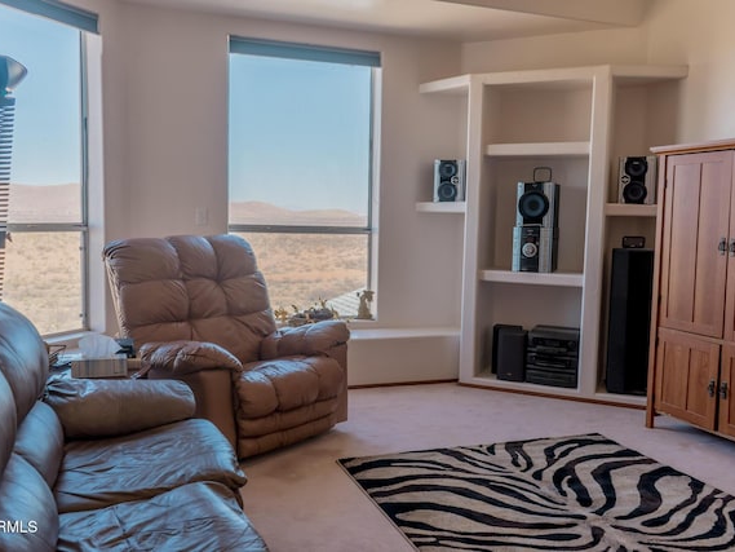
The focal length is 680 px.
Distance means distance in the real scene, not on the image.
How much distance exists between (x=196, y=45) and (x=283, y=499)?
9.74ft

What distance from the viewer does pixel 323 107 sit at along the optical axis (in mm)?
4781

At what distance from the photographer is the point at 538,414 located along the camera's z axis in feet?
13.5

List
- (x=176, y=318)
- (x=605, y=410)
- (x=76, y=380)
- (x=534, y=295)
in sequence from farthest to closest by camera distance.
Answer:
(x=534, y=295) → (x=605, y=410) → (x=176, y=318) → (x=76, y=380)

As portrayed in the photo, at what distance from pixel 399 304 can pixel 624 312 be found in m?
1.56

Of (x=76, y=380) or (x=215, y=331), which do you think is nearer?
(x=76, y=380)

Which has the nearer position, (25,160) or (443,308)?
(25,160)

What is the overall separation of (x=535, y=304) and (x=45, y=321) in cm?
331

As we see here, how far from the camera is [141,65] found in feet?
14.0

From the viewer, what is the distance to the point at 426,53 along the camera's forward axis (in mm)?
4952

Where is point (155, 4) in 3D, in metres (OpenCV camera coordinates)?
(-1.31, -1.68, 4.20)

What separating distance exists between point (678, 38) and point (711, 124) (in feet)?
2.19

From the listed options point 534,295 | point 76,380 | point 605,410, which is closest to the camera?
point 76,380

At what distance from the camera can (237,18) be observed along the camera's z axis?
443 centimetres

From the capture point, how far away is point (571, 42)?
4.78m

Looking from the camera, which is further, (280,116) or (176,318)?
(280,116)

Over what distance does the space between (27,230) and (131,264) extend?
827mm

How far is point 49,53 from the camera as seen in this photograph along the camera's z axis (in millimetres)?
3789

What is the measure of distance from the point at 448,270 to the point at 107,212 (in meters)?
2.45

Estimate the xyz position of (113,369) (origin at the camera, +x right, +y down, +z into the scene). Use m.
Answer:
(-1.02, 0.37, 2.72)

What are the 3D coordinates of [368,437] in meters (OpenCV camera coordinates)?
(0.01, 0.85, 3.59)

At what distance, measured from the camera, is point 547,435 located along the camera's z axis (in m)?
3.72

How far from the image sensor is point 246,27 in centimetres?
447
